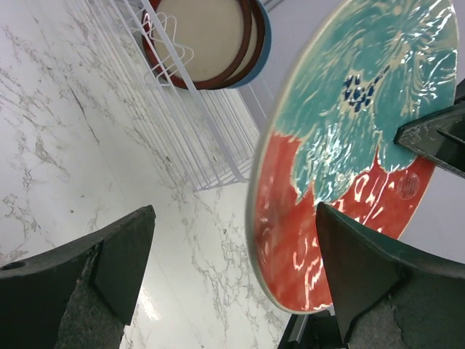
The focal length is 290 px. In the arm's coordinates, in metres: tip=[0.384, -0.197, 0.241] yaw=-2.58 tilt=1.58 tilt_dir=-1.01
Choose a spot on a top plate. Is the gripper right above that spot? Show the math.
Top plate: pixel (376, 69)
Where the gripper would land: (233, 211)
Gap right in the image: about 0.030 m
Gap up in the image: about 0.076 m
Image right, in the arm's axes = (cos(yaw), sin(yaw)) = (cos(-2.58), sin(-2.58)) = (-0.846, -0.533)
Image up, in the arm's axes = (-sin(yaw), cos(yaw)) = (0.533, -0.846)
Move = gap right * image right + gap up * image up = 0.030 * (-0.846, -0.533) + 0.076 * (0.533, -0.846) = (0.015, -0.080) m
Goal = tip + move = (0.384, -0.197) + (0.015, -0.080) = (0.399, -0.277) m
Distance to move = sqrt(0.015^2 + (-0.080)^2) = 0.081 m
Lined up (within 0.02 m)? 0.081 >= 0.02, so no
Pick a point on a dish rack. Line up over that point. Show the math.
Dish rack: pixel (200, 154)
Where the gripper would land: (233, 211)
Gap right in the image: about 0.157 m (measured in the arm's xy plane; from this camera angle, the point appears left of the landing spot)
Gap up in the image: about 0.303 m
Image right, in the arm's axes = (cos(yaw), sin(yaw)) = (cos(-2.58), sin(-2.58)) = (-0.846, -0.533)
Image up, in the arm's axes = (-sin(yaw), cos(yaw)) = (0.533, -0.846)
Move = gap right * image right + gap up * image up = 0.157 * (-0.846, -0.533) + 0.303 * (0.533, -0.846) = (0.029, -0.340) m
Goal = tip + move = (0.384, -0.197) + (0.029, -0.340) = (0.413, -0.537) m
Distance to move = sqrt(0.029^2 + (-0.340)^2) = 0.341 m
Lined up already (within 0.02 m)? 0.341 >= 0.02, so no
